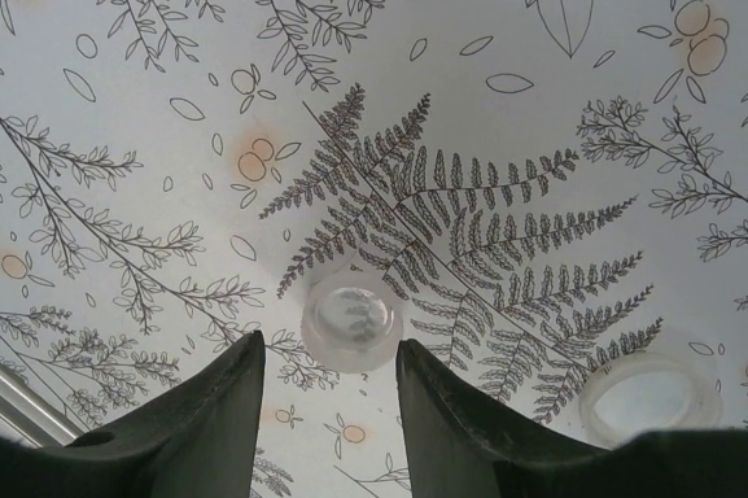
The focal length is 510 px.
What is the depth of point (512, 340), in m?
0.172
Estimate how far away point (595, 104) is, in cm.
13.9
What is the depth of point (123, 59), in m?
0.144
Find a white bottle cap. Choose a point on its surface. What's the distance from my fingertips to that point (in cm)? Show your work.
Where the fingertips would meet: pixel (329, 346), depth: about 14.9 cm
White bottle cap: pixel (351, 318), depth: about 17.3 cm
Ahead = object depth - fingertip depth = 17.3 - 14.9 = 2.4 cm
Right of the fingertips: about 0.7 cm
Down from the fingertips: about -0.6 cm
Distance = sqrt(ahead^2 + right^2 + down^2) = sqrt(2.4^2 + 0.7^2 + (-0.6)^2) = 2.6 cm
